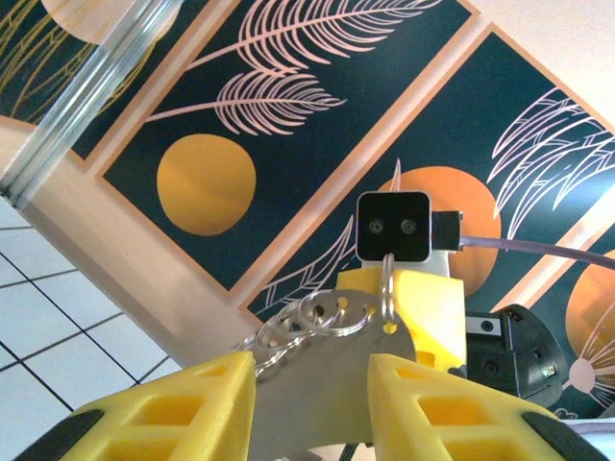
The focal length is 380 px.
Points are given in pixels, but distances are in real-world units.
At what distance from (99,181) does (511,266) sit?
2.392 feet

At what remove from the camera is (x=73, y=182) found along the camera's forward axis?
68.3 cm

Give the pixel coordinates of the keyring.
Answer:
(322, 315)

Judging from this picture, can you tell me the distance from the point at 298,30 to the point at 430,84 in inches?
9.30

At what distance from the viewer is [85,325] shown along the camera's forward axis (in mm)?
514

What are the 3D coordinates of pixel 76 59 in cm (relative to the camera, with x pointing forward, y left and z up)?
(60.8, 37.1, 28.1)

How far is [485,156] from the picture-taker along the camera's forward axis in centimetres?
61.4

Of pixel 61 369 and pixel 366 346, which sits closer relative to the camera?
pixel 366 346

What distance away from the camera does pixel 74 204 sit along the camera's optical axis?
685mm

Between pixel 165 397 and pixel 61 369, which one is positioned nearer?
pixel 165 397

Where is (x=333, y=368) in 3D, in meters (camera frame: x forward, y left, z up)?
(0.110, -0.008, -0.039)

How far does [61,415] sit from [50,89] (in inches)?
19.75

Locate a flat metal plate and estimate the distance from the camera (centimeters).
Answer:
(327,370), 11.0 centimeters

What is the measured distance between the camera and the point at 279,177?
2.130 ft

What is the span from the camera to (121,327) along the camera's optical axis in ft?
1.84

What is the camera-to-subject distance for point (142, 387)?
7.2 cm

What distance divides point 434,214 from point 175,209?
1.784ft

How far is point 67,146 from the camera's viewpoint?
2.212ft

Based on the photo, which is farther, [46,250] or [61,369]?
[46,250]
